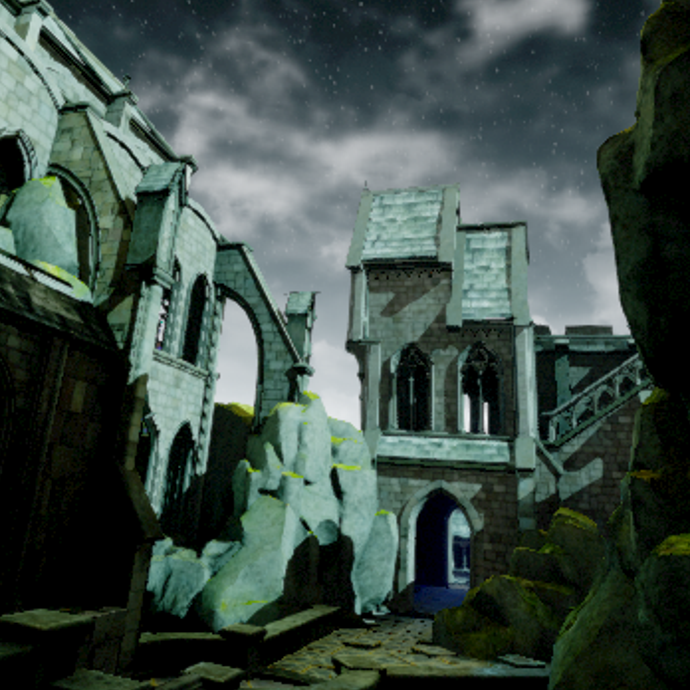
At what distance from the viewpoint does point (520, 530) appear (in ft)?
92.0

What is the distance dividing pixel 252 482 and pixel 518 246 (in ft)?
60.2

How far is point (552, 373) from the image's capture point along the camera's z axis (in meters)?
33.2

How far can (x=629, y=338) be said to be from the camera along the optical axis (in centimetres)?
3231

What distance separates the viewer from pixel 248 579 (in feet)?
75.9

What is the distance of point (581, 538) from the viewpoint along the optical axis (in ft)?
83.3

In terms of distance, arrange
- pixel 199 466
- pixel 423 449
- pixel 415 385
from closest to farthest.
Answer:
pixel 199 466, pixel 423 449, pixel 415 385

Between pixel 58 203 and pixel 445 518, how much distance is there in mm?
29793

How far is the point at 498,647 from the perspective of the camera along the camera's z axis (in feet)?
70.4

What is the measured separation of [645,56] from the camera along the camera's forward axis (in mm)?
11585

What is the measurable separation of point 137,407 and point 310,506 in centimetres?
1103

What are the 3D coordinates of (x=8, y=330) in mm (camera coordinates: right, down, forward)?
(-7051, -322, 12771)

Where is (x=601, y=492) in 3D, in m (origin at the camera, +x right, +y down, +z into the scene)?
(10.75, 6.06, 29.15)

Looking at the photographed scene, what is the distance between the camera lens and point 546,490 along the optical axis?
29071 mm

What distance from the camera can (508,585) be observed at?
75.2 ft

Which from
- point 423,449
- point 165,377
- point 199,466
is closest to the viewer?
point 165,377

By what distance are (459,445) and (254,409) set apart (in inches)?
372

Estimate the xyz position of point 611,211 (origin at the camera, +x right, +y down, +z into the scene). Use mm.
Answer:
(5011, -2598, 12295)

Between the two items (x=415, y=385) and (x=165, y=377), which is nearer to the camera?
(x=165, y=377)

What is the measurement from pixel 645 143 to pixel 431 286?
21.2 metres

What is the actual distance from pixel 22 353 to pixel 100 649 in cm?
630

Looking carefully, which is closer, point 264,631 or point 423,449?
point 264,631
